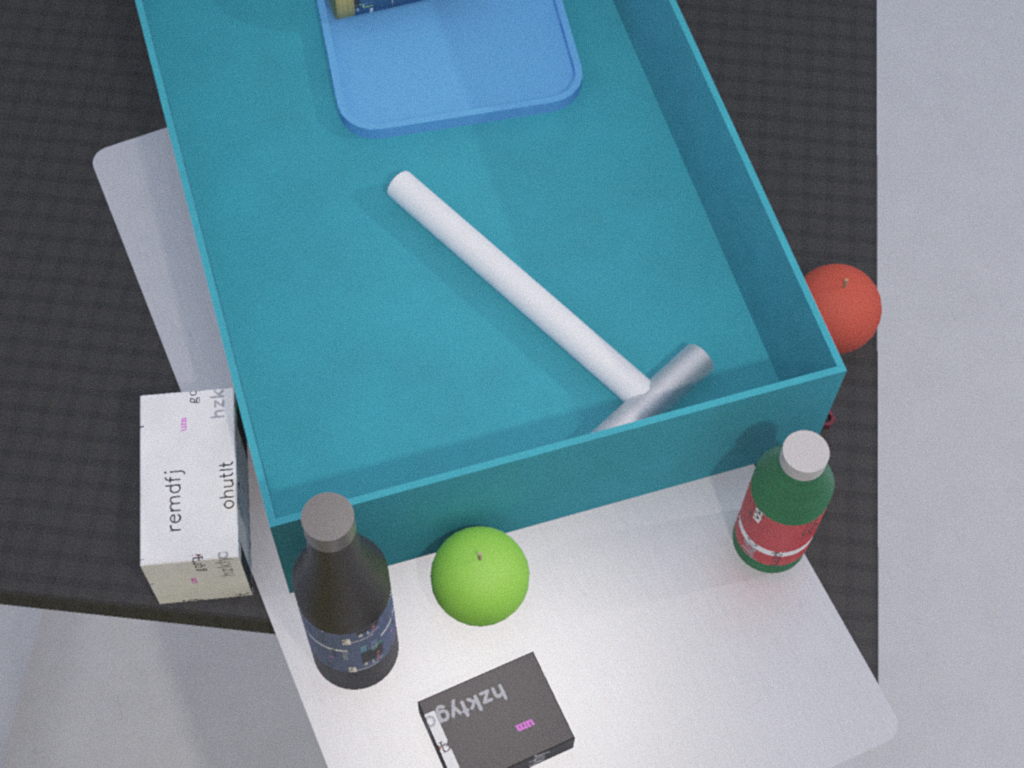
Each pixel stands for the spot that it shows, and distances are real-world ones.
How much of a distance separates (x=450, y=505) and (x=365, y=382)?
16.6cm

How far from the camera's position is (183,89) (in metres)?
1.319

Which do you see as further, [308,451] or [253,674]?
[253,674]

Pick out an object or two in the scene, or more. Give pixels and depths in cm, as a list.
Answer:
- bottle [344, 596]: 94.5 cm

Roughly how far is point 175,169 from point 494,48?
0.288 metres

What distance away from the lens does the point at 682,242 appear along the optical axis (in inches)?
49.44

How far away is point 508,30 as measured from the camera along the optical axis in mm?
1351

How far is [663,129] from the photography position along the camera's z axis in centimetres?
130.8

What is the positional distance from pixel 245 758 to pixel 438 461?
796mm

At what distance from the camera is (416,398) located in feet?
3.890

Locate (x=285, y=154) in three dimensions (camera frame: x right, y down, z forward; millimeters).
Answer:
(-185, -188, 1289)

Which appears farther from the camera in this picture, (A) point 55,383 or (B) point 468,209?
(B) point 468,209

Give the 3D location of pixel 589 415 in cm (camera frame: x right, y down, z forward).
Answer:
(5.8, 2.4, 118.2)

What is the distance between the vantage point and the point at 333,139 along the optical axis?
1.297 meters

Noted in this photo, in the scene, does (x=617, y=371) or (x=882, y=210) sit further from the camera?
(x=882, y=210)

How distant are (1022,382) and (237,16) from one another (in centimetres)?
119.3

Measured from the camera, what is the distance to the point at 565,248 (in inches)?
49.25

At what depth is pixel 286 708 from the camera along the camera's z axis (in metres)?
1.845
